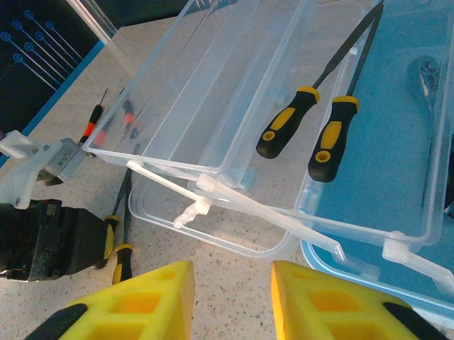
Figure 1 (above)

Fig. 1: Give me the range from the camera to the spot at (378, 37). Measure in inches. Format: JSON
{"estimate_in": 11.3}
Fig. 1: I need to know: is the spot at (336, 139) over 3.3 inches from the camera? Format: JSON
{"estimate": true}
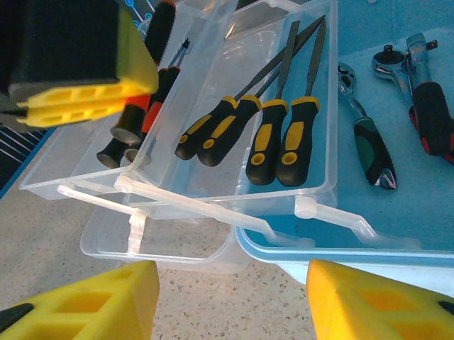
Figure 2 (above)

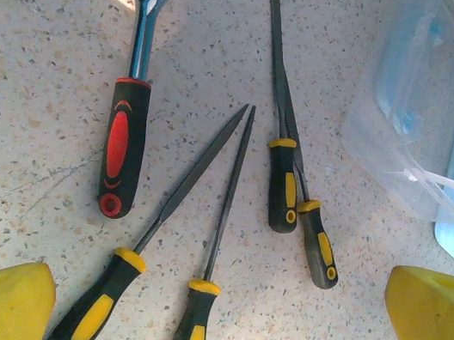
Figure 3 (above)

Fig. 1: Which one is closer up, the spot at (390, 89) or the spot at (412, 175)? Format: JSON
{"estimate": "spot at (412, 175)"}
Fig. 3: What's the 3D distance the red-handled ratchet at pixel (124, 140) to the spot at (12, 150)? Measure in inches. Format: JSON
{"estimate_in": 1.9}
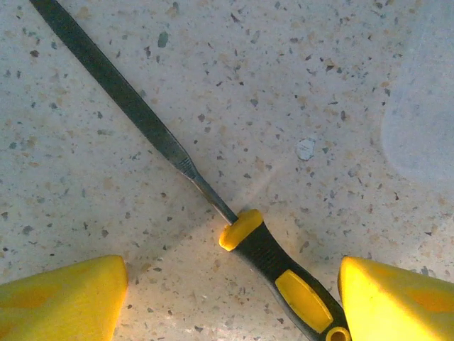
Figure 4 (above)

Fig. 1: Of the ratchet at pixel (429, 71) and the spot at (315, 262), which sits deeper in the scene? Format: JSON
{"estimate": "ratchet at pixel (429, 71)"}
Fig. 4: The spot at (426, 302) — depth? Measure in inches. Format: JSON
{"estimate_in": 2.7}
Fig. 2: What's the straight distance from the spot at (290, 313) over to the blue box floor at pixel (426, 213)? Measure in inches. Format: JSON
{"estimate_in": 4.4}
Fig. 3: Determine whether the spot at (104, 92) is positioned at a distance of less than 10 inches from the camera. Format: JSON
{"estimate": true}
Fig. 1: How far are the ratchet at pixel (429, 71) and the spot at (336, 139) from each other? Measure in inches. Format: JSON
{"estimate_in": 6.0}
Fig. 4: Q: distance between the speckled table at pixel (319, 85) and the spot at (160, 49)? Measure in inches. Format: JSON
{"estimate_in": 2.3}
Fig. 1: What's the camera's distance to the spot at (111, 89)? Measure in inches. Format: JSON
{"estimate_in": 20.9}
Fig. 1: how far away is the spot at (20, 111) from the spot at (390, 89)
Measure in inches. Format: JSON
{"estimate_in": 28.7}
